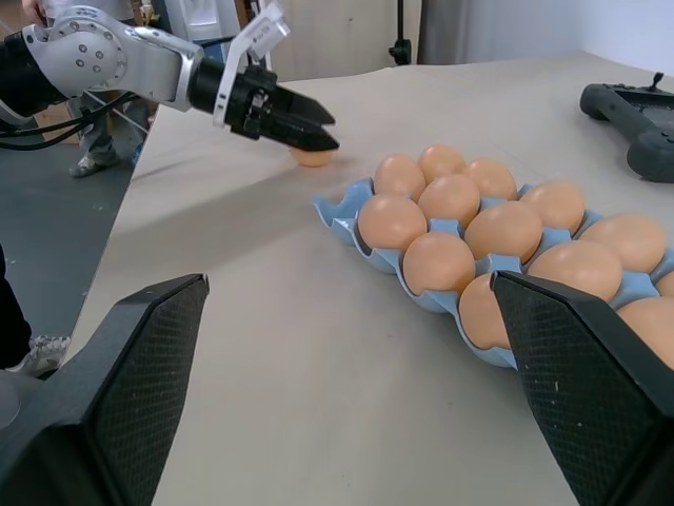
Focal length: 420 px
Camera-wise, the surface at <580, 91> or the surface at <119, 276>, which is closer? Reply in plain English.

Closer: the surface at <119, 276>

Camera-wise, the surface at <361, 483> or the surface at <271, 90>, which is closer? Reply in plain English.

Closer: the surface at <361, 483>

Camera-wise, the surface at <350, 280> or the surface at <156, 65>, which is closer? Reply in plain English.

Closer: the surface at <350, 280>

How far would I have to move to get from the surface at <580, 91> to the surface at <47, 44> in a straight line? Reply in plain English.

It's about 67.9 cm.

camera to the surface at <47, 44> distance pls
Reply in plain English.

The depth is 32.1 cm.

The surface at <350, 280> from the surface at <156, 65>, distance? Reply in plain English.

Around 24.7 cm, point to point.

